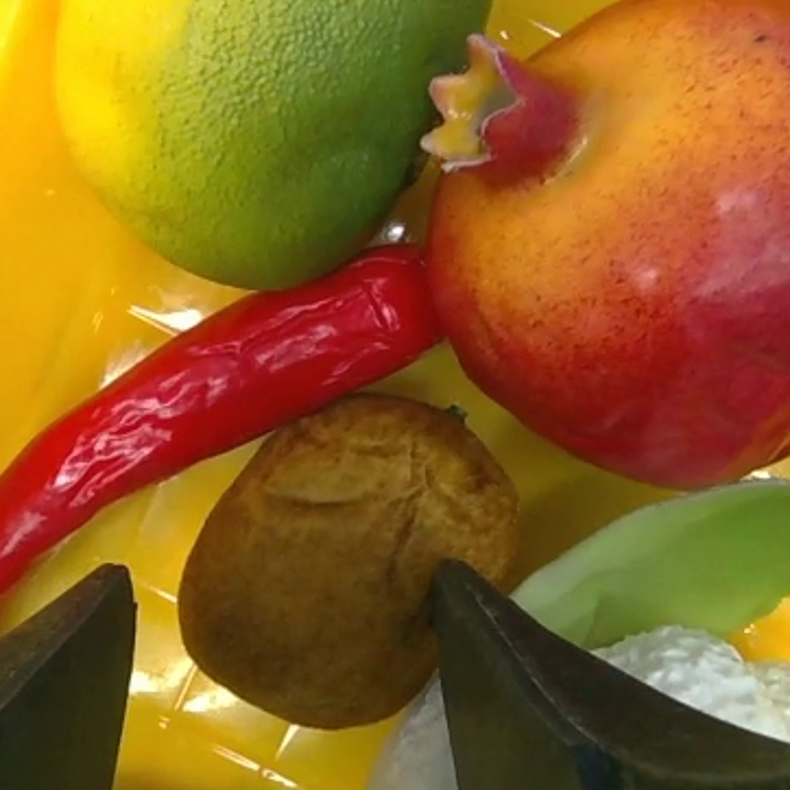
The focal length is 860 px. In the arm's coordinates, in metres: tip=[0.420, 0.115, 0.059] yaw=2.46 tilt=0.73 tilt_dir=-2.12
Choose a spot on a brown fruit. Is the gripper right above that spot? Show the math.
Brown fruit: pixel (317, 555)
Spot straight below the gripper: (280, 584)
Offset right in the image: about 0.007 m
Offset up in the image: about 0.006 m
Image right, in the arm's axes = (cos(yaw), sin(yaw)) = (cos(2.46), sin(2.46)) = (-0.777, 0.630)
Image up, in the arm's axes = (-sin(yaw), cos(yaw)) = (-0.630, -0.777)
Move = offset right * image right + offset up * image up = 0.007 * (-0.777, 0.630) + 0.006 * (-0.630, -0.777) = (-0.009, 0.000) m
New position = tip + move = (0.420, 0.115) + (-0.009, 0.000) = (0.411, 0.115) m
Length of the move = sqrt((-0.009)^2 + 0.000^2) = 0.009 m
Lined up (within 0.02 m)? 0.009 < 0.02, so yes
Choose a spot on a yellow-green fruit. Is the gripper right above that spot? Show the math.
Yellow-green fruit: pixel (245, 105)
Spot straight below the gripper: (280, 584)
Offset right in the image: about 0.000 m
Offset up in the image: about 0.072 m
Image right, in the arm's axes = (cos(yaw), sin(yaw)) = (cos(2.46), sin(2.46)) = (-0.777, 0.630)
Image up, in the arm's axes = (-sin(yaw), cos(yaw)) = (-0.630, -0.777)
Move = offset right * image right + offset up * image up = 0.000 * (-0.777, 0.630) + 0.072 * (-0.630, -0.777) = (-0.045, -0.056) m
New position = tip + move = (0.420, 0.115) + (-0.045, -0.056) = (0.375, 0.059) m
Length of the move = sqrt((-0.045)^2 + (-0.056)^2) = 0.072 m
Lined up (within 0.02 m)? 0.072 >= 0.02, so no
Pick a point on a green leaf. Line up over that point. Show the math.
Green leaf: pixel (710, 559)
Spot straight below the gripper: (280, 584)
Offset right in the image: about 0.074 m
Offset up in the image: about 0.004 m
Image right, in the arm's axes = (cos(yaw), sin(yaw)) = (cos(2.46), sin(2.46)) = (-0.777, 0.630)
Image up, in the arm's axes = (-sin(yaw), cos(yaw)) = (-0.630, -0.777)
Move = offset right * image right + offset up * image up = 0.074 * (-0.777, 0.630) + 0.004 * (-0.630, -0.777) = (-0.060, 0.044) m
New position = tip + move = (0.420, 0.115) + (-0.060, 0.044) = (0.360, 0.159) m
Length of the move = sqrt((-0.060)^2 + 0.044^2) = 0.074 m
Lined up to begin with (within 0.02 m)? 0.074 >= 0.02, so no
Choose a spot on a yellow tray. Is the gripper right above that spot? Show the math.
Yellow tray: pixel (1, 293)
Spot straight below the gripper: (280, 584)
Offset right in the image: about -0.048 m
Offset up in the image: about 0.051 m
Image right, in the arm's axes = (cos(yaw), sin(yaw)) = (cos(2.46), sin(2.46)) = (-0.777, 0.630)
Image up, in the arm's axes = (-sin(yaw), cos(yaw)) = (-0.630, -0.777)
Move = offset right * image right + offset up * image up = -0.048 * (-0.777, 0.630) + 0.051 * (-0.630, -0.777) = (0.005, -0.070) m
New position = tip + move = (0.420, 0.115) + (0.005, -0.070) = (0.425, 0.045) m
Length of the move = sqrt(0.005^2 + (-0.070)^2) = 0.070 m
Lined up (within 0.02 m)? 0.070 >= 0.02, so no
